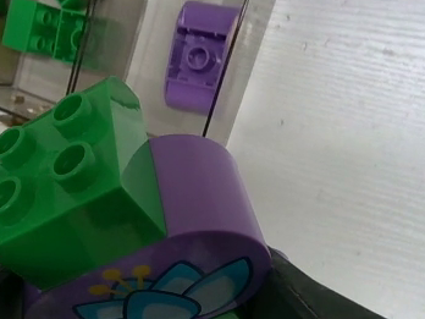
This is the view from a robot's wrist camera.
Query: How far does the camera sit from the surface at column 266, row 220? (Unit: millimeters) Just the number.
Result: 299
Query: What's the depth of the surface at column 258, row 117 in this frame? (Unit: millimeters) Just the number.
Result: 295
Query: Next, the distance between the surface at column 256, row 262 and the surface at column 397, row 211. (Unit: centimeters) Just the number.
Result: 18.9
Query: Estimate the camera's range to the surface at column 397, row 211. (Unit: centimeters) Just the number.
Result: 28.0
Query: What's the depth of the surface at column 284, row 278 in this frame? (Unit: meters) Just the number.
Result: 0.110
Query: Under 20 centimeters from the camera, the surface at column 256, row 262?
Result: Yes
